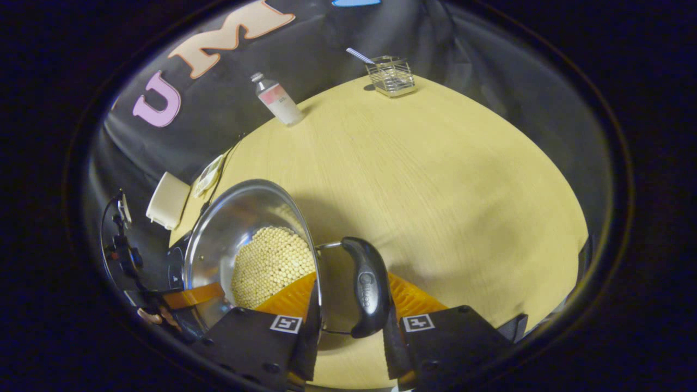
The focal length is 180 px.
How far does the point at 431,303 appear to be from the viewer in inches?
3.20

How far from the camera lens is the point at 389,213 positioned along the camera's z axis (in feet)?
0.615

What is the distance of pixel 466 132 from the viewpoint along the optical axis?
0.197 m

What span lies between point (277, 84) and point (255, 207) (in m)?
0.343

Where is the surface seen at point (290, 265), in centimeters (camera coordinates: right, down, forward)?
(-7.5, 9.3, 19.8)

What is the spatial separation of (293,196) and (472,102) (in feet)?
1.262

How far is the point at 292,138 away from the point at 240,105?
33.3cm

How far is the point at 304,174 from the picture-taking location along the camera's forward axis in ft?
0.909

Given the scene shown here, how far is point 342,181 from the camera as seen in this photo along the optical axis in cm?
23.8

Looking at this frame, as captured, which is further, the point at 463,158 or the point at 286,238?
the point at 286,238

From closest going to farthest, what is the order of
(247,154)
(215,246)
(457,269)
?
1. (457,269)
2. (215,246)
3. (247,154)

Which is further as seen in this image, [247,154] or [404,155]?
[247,154]

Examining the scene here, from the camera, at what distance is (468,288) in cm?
11.4

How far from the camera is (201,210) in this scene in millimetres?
364

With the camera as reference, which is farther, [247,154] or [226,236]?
[247,154]

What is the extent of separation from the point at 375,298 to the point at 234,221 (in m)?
0.246

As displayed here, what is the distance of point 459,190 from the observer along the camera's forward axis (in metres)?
0.166

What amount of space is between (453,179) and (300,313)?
0.203 m

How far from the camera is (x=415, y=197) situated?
0.606 feet

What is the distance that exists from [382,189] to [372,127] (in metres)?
0.146

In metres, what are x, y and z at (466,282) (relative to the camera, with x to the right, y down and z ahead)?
(0.108, 0.086, 0.118)

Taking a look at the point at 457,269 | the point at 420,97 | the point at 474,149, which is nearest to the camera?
the point at 457,269

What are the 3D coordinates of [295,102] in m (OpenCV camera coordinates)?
(-0.185, -0.384, 0.494)
